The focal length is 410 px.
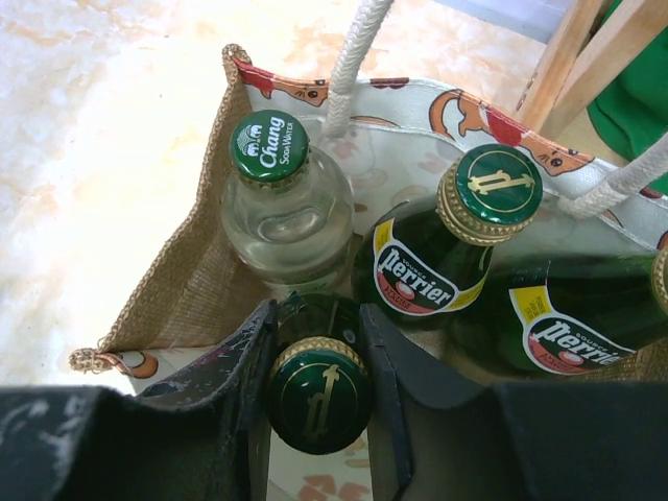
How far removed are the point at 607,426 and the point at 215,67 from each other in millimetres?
370

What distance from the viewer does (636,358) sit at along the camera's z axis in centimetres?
16.5

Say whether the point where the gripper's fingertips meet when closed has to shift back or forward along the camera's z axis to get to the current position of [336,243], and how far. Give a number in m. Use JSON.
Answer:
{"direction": "forward", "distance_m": 0.045}

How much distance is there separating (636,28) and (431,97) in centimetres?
12.7

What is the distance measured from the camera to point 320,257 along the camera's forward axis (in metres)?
0.19

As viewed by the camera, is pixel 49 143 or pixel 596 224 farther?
pixel 49 143

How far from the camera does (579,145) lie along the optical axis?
0.32 m

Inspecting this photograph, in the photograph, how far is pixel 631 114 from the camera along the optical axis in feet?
0.98

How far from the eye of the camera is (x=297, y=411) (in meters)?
0.10

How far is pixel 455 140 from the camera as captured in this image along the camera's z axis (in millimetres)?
184

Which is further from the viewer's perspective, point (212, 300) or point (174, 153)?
point (174, 153)

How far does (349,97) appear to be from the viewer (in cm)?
16.4

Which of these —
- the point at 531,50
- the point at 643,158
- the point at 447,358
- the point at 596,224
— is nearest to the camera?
the point at 643,158

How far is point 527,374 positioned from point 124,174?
0.31m

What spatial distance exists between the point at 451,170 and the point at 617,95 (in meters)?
0.28

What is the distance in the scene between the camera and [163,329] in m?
0.17

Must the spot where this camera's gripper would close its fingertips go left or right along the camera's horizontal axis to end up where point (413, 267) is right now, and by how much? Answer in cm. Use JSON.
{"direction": "right", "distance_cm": 3.5}

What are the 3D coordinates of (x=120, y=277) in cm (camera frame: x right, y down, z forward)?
(-15.5, 1.7, 29.5)

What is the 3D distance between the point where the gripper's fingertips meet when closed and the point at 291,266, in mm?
47

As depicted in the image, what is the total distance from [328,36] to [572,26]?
0.610 feet

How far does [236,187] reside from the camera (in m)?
0.15

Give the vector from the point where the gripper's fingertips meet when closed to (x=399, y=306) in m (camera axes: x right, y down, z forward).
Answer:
(0.033, 0.003, 0.034)

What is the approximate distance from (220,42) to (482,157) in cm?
30.8

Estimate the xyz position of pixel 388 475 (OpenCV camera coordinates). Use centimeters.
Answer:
(1.2, 4.8, 8.8)

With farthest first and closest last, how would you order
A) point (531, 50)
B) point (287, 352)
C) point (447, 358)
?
1. point (531, 50)
2. point (447, 358)
3. point (287, 352)

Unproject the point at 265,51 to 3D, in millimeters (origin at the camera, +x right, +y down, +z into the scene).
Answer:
(-57, -170, 342)

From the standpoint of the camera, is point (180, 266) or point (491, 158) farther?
point (180, 266)
